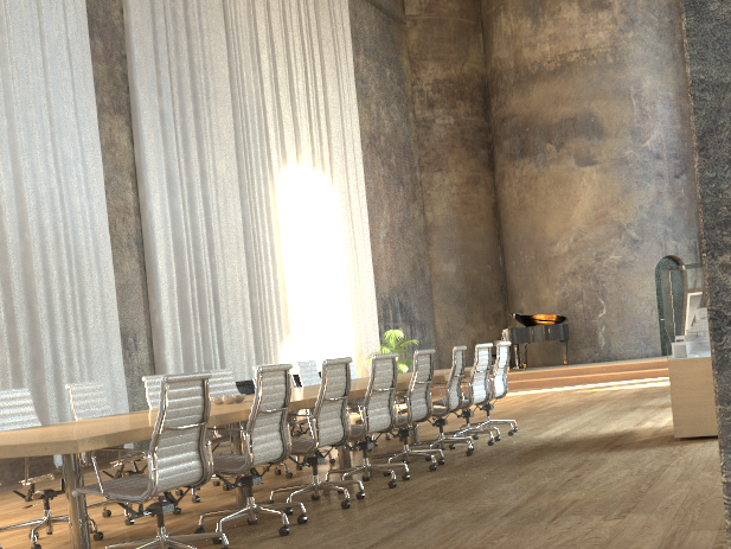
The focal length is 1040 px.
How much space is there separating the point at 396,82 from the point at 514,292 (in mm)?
5669

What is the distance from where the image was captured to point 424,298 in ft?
81.3

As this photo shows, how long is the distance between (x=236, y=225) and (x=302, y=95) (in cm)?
386

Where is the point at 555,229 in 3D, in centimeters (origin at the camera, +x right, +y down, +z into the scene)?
(439, -104, 2403)

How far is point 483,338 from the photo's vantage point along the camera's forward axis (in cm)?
2554

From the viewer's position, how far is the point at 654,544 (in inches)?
187

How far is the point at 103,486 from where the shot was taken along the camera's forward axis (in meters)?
5.51

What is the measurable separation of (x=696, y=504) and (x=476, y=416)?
8869mm

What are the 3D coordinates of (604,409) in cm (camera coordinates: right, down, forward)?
(315, 177, 1344)

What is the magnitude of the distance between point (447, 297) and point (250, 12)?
31.5 feet

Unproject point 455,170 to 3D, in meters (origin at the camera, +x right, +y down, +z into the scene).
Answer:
(2.21, -2.52, 25.70)

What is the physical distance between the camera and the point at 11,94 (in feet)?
40.4

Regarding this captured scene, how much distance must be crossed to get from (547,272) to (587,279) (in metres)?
1.00

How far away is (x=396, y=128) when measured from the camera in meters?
24.3

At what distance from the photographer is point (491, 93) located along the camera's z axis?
26.0 metres

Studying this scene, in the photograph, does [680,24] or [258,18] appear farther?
[680,24]

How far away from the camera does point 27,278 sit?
12143 millimetres

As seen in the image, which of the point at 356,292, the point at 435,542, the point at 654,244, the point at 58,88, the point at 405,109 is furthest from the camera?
the point at 405,109

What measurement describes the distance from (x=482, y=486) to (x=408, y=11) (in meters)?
20.1

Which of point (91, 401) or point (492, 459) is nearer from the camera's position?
point (91, 401)

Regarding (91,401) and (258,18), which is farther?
(258,18)

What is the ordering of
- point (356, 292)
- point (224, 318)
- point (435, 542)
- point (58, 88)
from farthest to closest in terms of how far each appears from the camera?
point (356, 292), point (224, 318), point (58, 88), point (435, 542)

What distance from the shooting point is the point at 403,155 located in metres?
24.5
